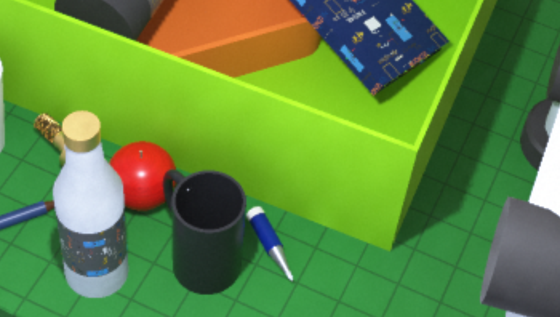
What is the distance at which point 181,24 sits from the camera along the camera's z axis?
132.2cm

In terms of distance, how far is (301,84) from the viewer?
4.225 ft

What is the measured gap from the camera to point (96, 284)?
1104 millimetres

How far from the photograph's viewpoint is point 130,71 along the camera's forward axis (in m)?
1.120

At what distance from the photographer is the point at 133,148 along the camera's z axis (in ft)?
3.783

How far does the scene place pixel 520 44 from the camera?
1347 millimetres

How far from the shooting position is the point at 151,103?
3.762 feet

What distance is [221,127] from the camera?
3.706ft
